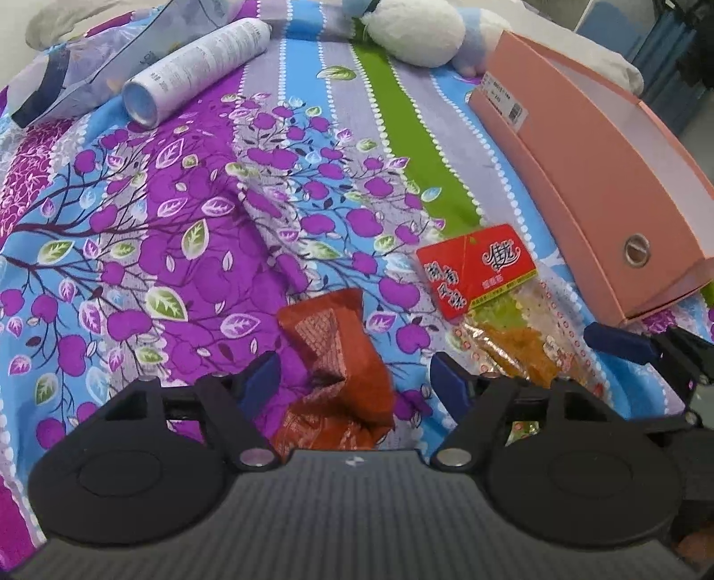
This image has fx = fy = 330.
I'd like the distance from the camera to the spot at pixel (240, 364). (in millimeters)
169 millimeters
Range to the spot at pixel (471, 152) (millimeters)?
304 millimeters
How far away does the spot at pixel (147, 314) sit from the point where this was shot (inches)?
6.7 inches
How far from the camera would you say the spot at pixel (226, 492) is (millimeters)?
48 millimeters
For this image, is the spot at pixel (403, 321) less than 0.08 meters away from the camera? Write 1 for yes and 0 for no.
0
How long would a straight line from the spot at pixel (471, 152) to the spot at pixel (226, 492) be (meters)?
0.336 meters
